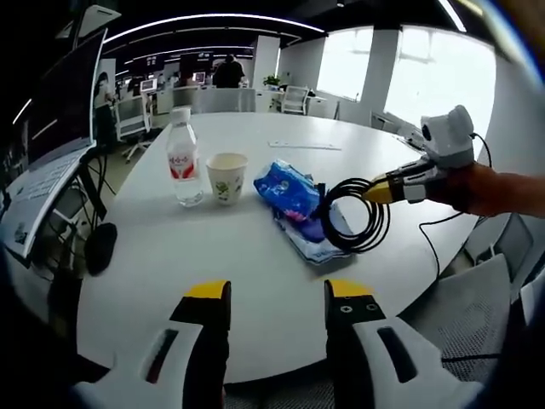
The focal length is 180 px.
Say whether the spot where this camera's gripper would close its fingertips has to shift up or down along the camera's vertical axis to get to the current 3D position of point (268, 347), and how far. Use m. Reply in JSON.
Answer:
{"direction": "down", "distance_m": 0.110}

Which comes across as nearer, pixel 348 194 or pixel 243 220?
pixel 348 194

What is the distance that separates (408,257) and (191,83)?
9.119ft

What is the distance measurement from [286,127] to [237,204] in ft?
2.025

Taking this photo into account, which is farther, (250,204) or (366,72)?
(366,72)

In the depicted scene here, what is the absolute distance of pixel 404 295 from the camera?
8.23 inches

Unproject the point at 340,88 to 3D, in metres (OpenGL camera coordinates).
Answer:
(1.390, 2.563, -3.269)

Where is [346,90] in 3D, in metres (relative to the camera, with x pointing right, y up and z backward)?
(1.464, 2.408, -3.133)

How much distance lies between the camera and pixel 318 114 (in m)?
3.392

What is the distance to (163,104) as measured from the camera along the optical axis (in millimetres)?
3693

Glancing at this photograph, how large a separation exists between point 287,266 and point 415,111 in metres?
2.963

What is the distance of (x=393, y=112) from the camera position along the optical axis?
2206mm

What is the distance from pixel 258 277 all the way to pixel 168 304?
0.128 metres

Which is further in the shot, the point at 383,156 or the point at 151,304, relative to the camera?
the point at 383,156

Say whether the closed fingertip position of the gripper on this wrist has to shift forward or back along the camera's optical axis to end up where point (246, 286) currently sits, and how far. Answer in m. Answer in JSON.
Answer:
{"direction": "forward", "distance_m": 0.087}

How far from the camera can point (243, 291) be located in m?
0.205

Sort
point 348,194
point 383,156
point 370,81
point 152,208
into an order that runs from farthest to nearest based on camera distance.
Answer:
point 370,81, point 383,156, point 152,208, point 348,194

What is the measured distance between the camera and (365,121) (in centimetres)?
278.2

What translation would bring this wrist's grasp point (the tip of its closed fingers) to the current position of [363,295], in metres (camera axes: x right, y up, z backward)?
(0.051, -0.002, 0.041)

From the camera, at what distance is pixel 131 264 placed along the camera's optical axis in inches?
7.57

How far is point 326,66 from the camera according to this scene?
3437 mm

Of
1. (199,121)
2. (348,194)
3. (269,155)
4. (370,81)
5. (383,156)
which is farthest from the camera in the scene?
(370,81)

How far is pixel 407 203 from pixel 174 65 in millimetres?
3791

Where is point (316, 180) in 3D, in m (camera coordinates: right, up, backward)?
(0.096, 0.056, -0.444)

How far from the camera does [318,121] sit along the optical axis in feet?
3.529

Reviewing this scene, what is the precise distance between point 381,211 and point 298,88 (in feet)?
11.216

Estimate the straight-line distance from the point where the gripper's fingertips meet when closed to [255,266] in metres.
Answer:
0.123
